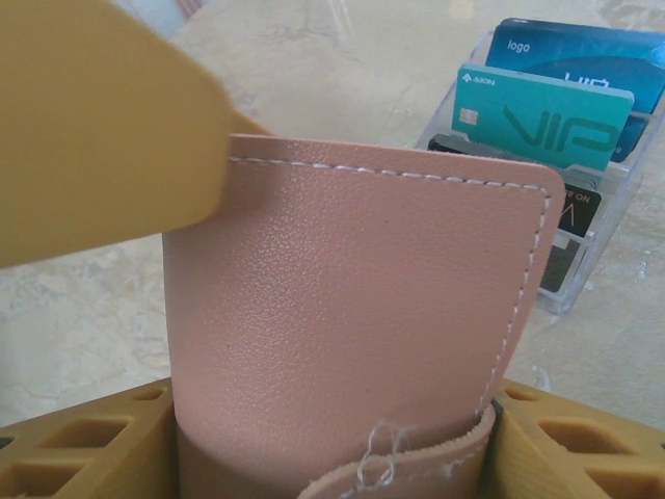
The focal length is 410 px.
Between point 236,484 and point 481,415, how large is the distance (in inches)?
1.66

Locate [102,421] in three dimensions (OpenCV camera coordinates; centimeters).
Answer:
(-4.0, 3.1, 7.2)

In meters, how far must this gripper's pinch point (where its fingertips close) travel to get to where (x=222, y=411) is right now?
0.035

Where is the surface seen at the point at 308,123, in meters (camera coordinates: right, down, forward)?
(-0.019, -0.106, 0.352)

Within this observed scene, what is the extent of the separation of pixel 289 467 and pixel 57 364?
0.321 meters

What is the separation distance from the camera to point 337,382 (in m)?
0.061

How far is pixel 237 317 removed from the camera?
60 mm

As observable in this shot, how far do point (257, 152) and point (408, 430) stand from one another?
0.047m

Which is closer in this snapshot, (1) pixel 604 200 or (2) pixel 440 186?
(2) pixel 440 186

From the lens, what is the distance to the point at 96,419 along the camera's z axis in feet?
0.235

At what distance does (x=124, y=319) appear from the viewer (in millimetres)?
309

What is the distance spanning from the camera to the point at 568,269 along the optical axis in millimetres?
199

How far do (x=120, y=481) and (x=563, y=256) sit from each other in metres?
0.201

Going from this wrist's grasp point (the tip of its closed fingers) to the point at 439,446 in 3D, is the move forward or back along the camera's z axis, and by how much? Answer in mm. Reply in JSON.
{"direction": "back", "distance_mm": 31}

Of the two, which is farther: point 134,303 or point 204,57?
point 204,57

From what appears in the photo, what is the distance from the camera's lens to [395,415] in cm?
6.3

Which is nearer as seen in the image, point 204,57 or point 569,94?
point 569,94

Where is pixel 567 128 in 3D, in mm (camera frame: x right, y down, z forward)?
(120, -60, 205)

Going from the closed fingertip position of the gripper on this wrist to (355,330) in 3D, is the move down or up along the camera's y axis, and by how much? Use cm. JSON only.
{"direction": "up", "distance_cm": 2.2}

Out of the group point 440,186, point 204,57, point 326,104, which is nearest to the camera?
point 440,186

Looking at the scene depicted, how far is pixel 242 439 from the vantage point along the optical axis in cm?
6.5

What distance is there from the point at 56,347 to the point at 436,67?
377mm

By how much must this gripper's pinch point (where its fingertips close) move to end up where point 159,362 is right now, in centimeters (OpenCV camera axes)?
(-11.7, 4.5, 18.5)

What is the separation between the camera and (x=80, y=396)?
286 millimetres

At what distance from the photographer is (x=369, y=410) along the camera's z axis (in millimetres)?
62

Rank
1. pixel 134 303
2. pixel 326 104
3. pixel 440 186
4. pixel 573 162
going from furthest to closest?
pixel 326 104, pixel 134 303, pixel 573 162, pixel 440 186

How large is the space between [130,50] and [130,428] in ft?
0.197
